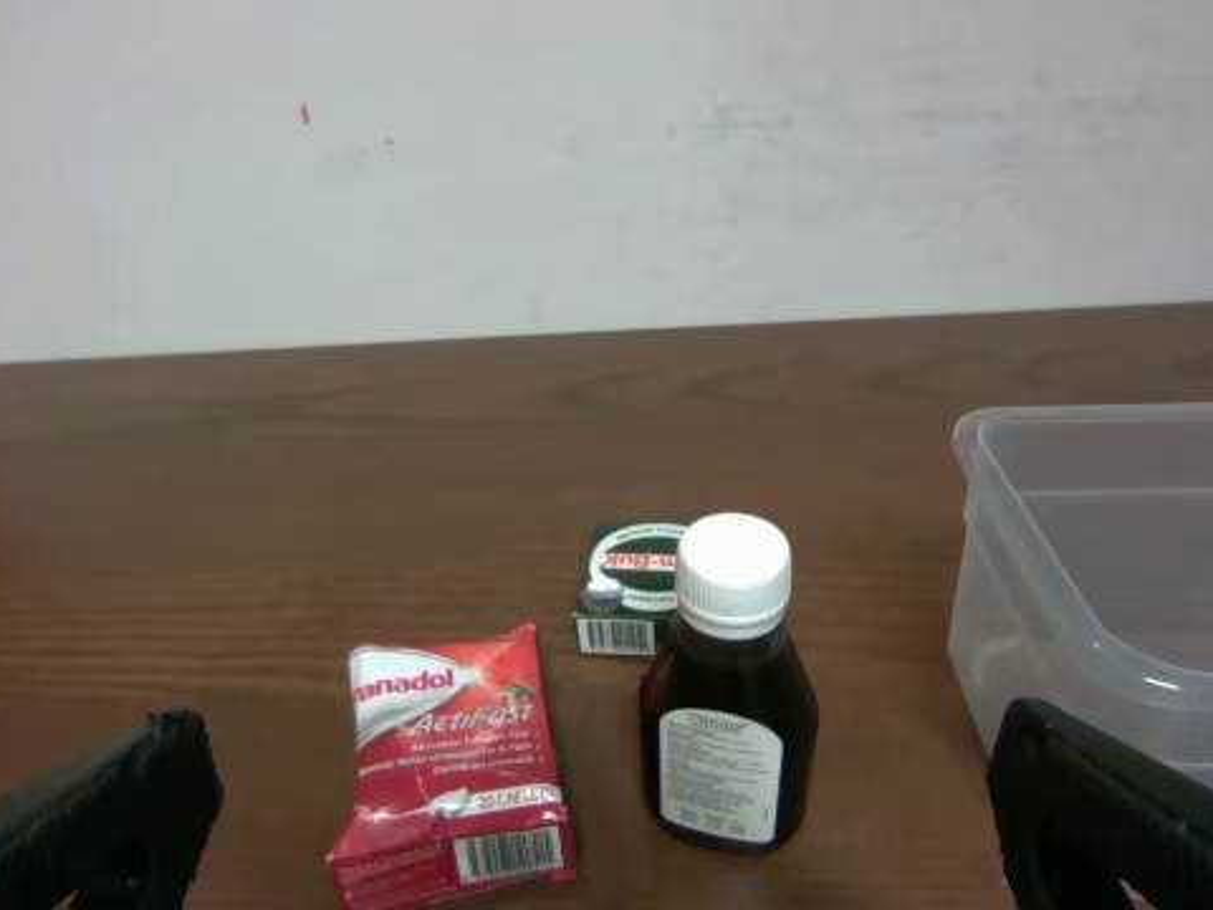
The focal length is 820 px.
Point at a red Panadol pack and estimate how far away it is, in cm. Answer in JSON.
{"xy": [456, 832], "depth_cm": 23.7}
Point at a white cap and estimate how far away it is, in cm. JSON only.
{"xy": [736, 547], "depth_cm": 21.4}
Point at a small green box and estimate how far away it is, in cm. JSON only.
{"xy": [622, 615], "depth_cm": 32.5}
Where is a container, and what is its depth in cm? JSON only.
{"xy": [1168, 607], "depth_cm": 32.4}
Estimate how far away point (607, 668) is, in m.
0.329
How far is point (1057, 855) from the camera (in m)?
0.083
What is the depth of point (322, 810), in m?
0.281
